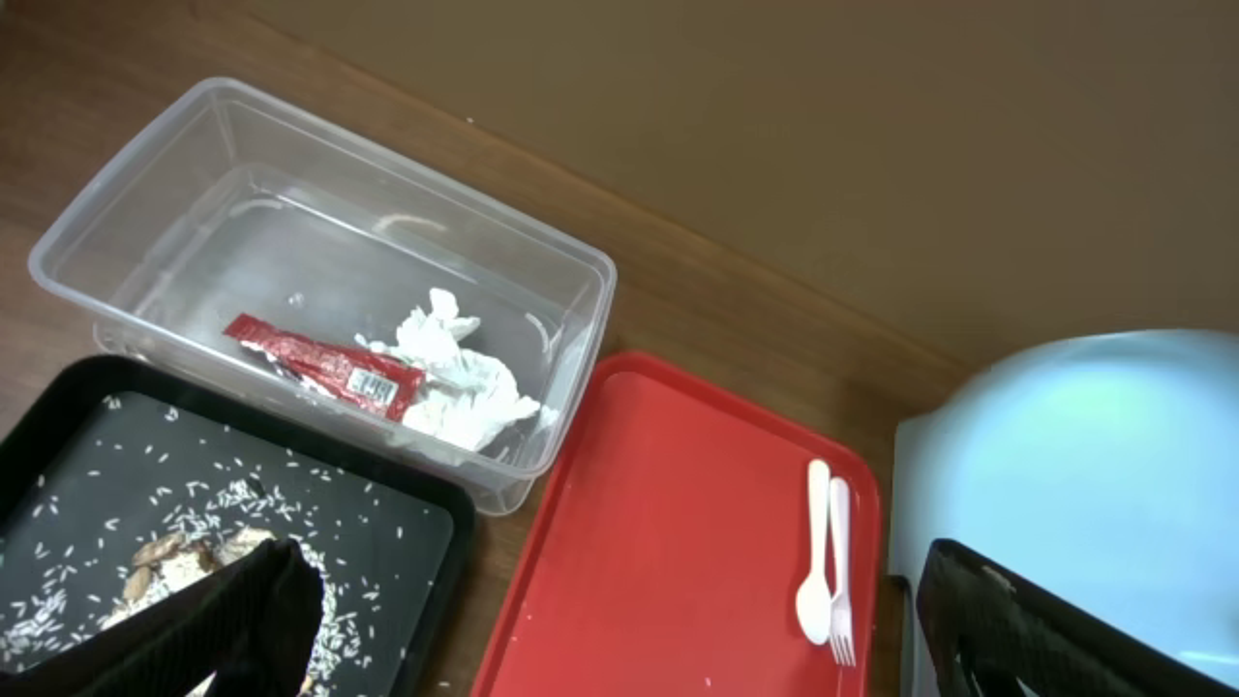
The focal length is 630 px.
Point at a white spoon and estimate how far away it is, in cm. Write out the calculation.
Pixel: (815, 591)
Opposite edges: (813, 461), (813, 643)
Size in pixels = 643 − 461 = 182 px
Physical size ≈ 15.3 cm
Distance from the camera = focal length × physical size / size in pixels = 630 × 15.3 / 182 = 53.0 cm
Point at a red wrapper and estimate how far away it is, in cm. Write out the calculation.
Pixel: (368, 378)
Opposite edges: (233, 321), (413, 398)
Size in pixels = √((413 − 233)² + (398 − 321)²) = 196 px
Physical size ≈ 13.6 cm
Distance from the camera = focal length × physical size / size in pixels = 630 × 13.6 / 196 = 43.7 cm
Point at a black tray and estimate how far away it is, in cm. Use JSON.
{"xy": [84, 446], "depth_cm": 39.9}
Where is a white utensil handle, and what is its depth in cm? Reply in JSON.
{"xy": [841, 494], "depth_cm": 57.4}
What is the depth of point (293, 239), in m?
0.501
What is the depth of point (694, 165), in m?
0.594
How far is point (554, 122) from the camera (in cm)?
59.4
